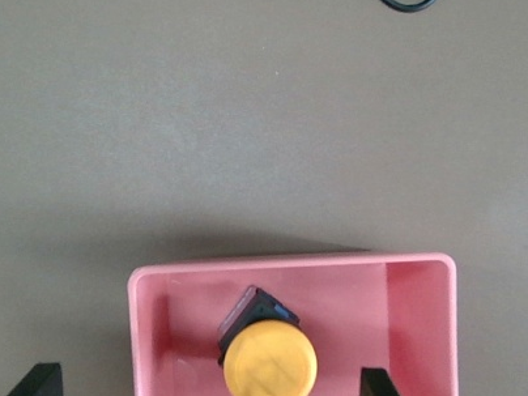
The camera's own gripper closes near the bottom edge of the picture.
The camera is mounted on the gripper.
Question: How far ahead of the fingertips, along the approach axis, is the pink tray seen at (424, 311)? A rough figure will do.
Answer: ~9 cm

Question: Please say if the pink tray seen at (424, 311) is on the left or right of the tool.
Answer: Right

